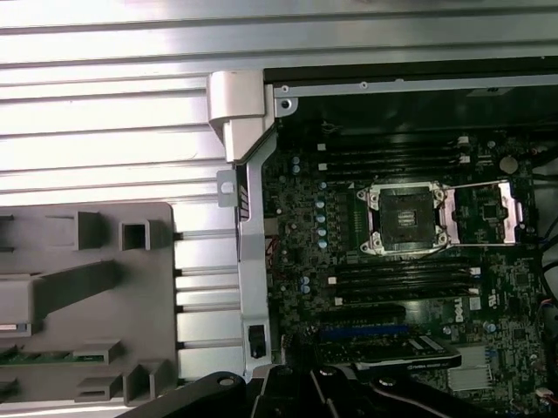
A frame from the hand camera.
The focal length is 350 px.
Question: Give me the range from the camera to the socket at (409, 219). Roughly is fine.
Answer: 363 mm

Question: distance the point at (232, 281) and the socket at (409, 219)
Roughly is fine.
Answer: 201 mm

Question: Determine whether the point at (339, 307) is positioned farther from the camera than the point at (316, 97).
Answer: yes

Question: How far does the point at (29, 189) lie from the point of view of this shot? Roughly is fine.
Answer: 378 mm

Question: Is the point at (331, 198) more distant from the camera than 200 mm?
Answer: yes

Question: At what distance from the camera does the point at (469, 306) appear? Roughly is fine.
Answer: 364 mm

